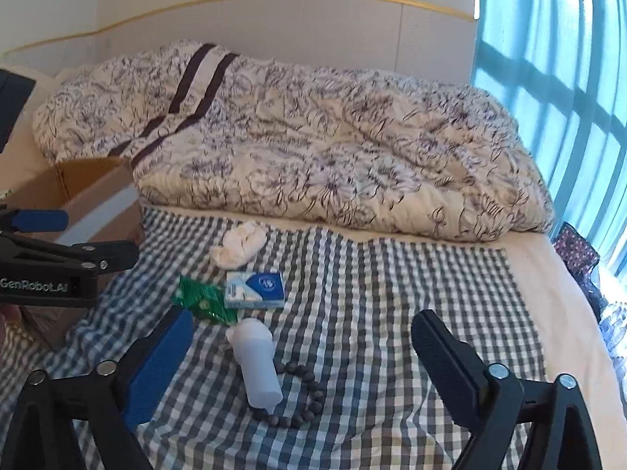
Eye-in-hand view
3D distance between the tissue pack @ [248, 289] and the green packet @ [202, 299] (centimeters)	6
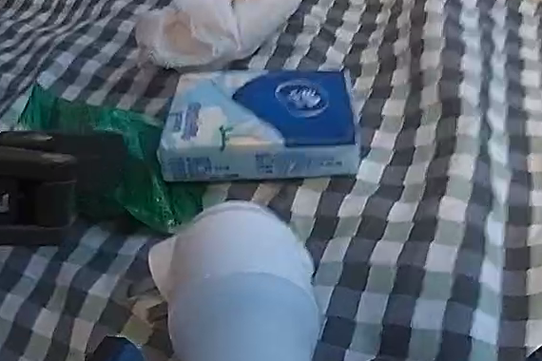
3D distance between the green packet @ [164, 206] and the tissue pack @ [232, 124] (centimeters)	4
